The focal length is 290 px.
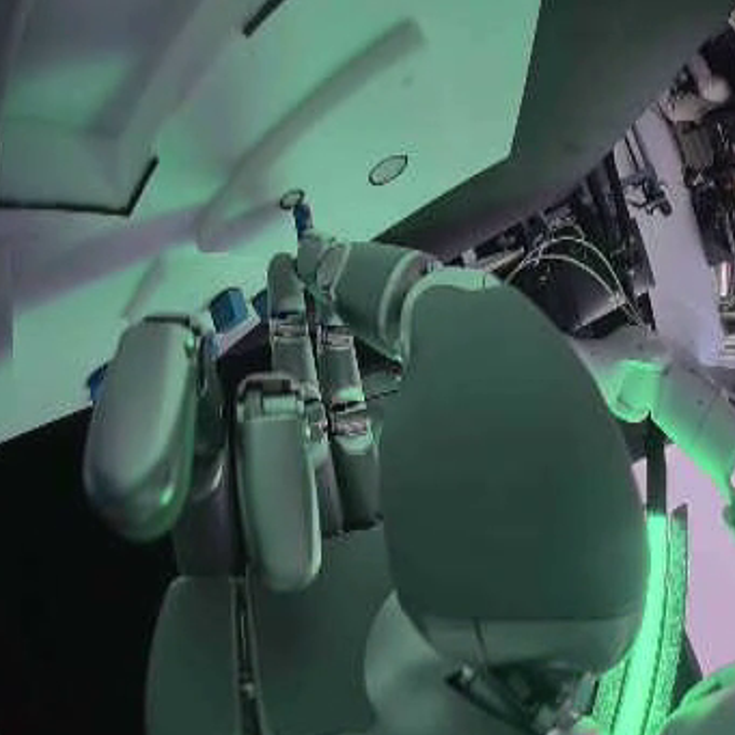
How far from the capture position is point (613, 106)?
0.154m

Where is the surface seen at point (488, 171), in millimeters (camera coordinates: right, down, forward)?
(103, -137, 216)

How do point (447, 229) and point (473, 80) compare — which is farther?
point (447, 229)

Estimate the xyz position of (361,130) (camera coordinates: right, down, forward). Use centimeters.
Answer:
(-0.4, -7.8, 10.5)

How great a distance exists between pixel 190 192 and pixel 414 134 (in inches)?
4.09

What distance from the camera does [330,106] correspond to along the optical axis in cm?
8.5

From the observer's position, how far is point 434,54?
81 mm

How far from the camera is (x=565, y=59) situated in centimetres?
9.6

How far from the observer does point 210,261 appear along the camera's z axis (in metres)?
0.138

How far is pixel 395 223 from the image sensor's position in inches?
9.45

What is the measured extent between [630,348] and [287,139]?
0.503 metres

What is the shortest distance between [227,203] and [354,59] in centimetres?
6.8

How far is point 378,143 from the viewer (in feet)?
0.387

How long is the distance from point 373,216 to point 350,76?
122 millimetres

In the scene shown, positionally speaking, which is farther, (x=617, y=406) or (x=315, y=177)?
(x=617, y=406)

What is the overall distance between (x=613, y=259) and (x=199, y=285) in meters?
0.672

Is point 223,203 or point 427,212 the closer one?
point 223,203

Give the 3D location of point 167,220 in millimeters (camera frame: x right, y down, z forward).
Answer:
(-81, -46, 96)

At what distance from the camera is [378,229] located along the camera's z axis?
0.231m

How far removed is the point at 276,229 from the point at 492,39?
124mm

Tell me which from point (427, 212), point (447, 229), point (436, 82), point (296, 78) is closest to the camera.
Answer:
point (296, 78)

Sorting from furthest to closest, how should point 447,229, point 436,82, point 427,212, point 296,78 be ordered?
point 447,229
point 427,212
point 436,82
point 296,78

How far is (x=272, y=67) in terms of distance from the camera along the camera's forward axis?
0.062 m
